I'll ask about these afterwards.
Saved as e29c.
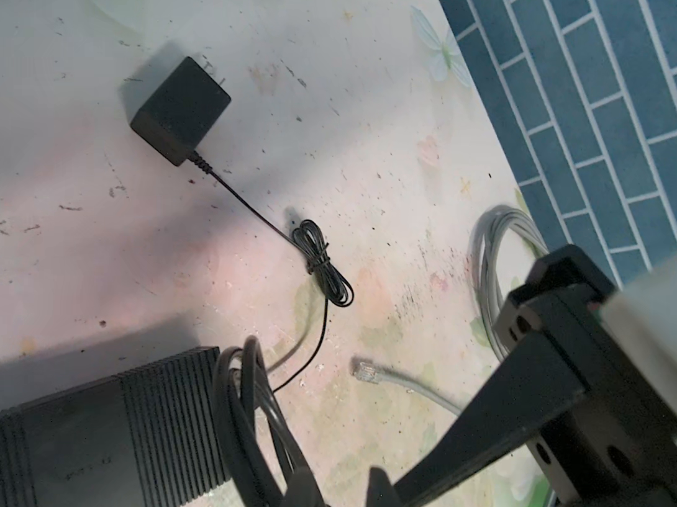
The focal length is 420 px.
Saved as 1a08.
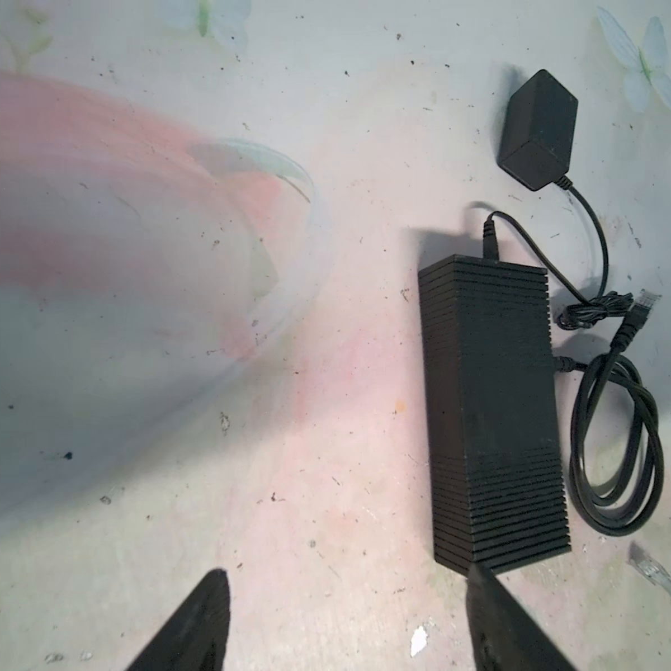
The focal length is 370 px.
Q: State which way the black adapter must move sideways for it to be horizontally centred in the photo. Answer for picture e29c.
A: Right
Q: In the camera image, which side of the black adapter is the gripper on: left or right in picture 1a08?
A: Left
